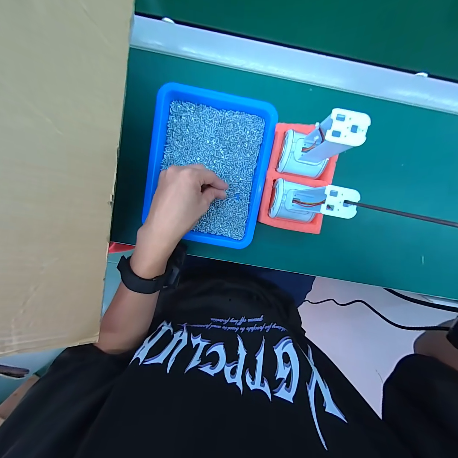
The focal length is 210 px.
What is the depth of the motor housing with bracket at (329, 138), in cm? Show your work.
Endpoints: (279, 172), (360, 112)
Actual span: about 11.3 cm
Span in pixels = sqrt((360 - 279)^2 + (172 - 112)^2) = 101 px
Distance = focal length * actual span / span in pixels = 210 * 11.3 / 101 = 23.5 cm
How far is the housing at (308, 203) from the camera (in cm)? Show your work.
Endpoints: (271, 197), (356, 208)
Actual span: about 10.0 cm
Span in pixels = sqrt((356 - 271)^2 + (208 - 197)^2) = 86 px
Distance = focal length * actual span / span in pixels = 210 * 10.0 / 86 = 24.4 cm
